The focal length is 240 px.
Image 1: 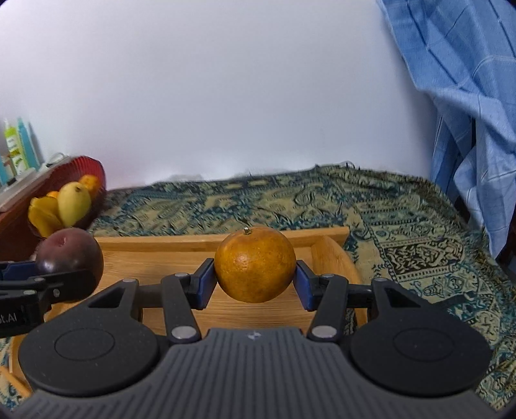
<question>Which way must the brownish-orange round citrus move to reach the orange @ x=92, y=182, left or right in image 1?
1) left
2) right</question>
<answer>1)</answer>
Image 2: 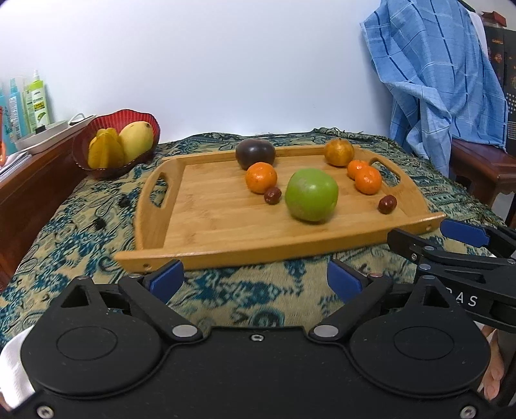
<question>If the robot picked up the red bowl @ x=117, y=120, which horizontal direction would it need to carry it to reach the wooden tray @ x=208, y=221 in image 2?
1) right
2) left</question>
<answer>1)</answer>
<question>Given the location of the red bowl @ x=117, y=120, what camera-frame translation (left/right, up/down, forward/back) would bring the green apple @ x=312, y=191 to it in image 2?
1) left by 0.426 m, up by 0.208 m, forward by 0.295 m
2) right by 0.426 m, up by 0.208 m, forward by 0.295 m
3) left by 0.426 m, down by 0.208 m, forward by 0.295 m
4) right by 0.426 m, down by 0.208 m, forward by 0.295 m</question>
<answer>1)</answer>
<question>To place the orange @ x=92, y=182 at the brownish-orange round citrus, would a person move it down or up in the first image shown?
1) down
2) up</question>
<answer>1)</answer>
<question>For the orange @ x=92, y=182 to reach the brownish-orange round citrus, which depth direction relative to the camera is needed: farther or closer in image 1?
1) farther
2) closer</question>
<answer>2)</answer>
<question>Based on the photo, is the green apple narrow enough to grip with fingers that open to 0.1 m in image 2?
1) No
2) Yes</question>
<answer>2)</answer>
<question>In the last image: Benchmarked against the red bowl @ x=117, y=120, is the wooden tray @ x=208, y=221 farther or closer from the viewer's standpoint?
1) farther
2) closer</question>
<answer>2)</answer>
